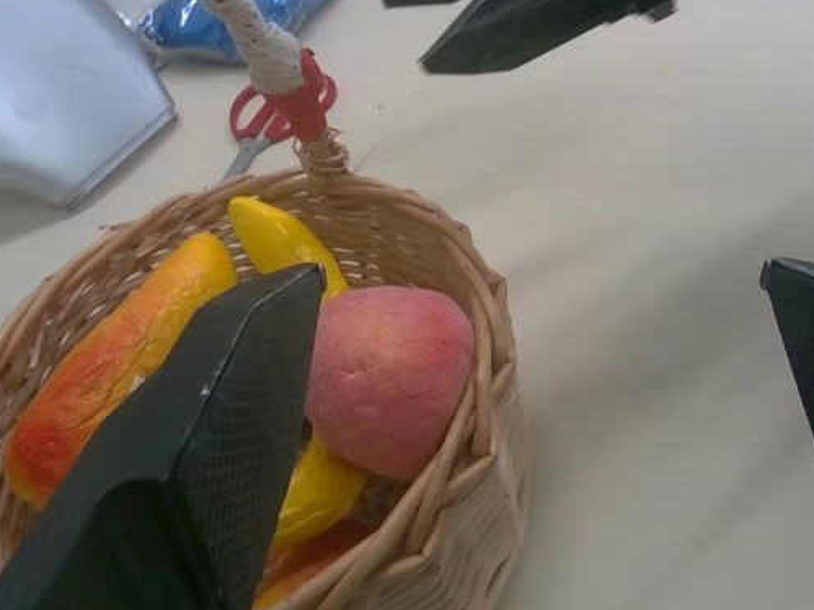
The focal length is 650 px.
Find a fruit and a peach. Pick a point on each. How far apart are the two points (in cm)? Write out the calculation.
Fruit: at (110, 362), depth ≈ 22.7 cm
Peach: at (393, 354), depth ≈ 20.0 cm
Gap in the image plane ≈ 10.5 cm
Depth gap = 22.7 − 20.0 = 2.7 cm
Distance = √(gap in the image plane² + depth gap²) = √(10.5² + 2.7²) = 10.8 cm
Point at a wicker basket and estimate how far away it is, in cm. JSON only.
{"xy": [436, 560], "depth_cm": 17.3}
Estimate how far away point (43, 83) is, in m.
0.48
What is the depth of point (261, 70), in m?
0.22
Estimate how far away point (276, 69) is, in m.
0.22
